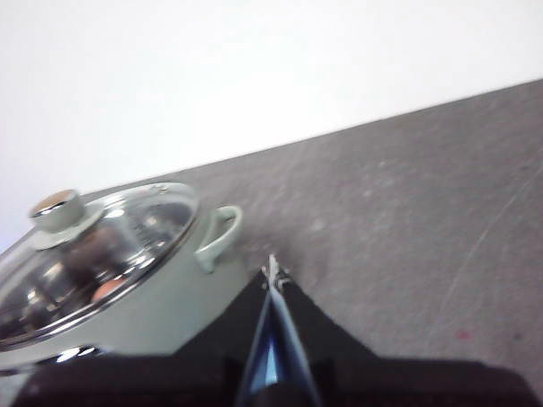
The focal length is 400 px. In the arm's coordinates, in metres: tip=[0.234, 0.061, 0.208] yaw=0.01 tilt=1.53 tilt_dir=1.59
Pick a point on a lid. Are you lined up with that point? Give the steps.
Lid: pixel (78, 263)
Going straight down, the gripper lands: below the image
Gap right in the image ≈ -0.255 m
Gap up in the image ≈ 0.276 m
Image right, in the arm's axes = (cos(yaw), sin(yaw)) = (cos(0.01), sin(0.01)) = (1.000, 0.010)
Image up, in the arm's axes = (-sin(yaw), cos(yaw)) = (-0.010, 1.000)
Move = gap right × image right + gap up × image up = -0.255 × (1.000, 0.010) + 0.276 × (-0.010, 1.000) = (-0.258, 0.273) m
New position = tip + move = (0.234, 0.061) + (-0.258, 0.273) = (-0.024, 0.334) m
Distance to move = √((-0.258)² + 0.273²) = 0.376 m
Lined up (within 0.02 m)? 0.376 ≥ 0.02, so no
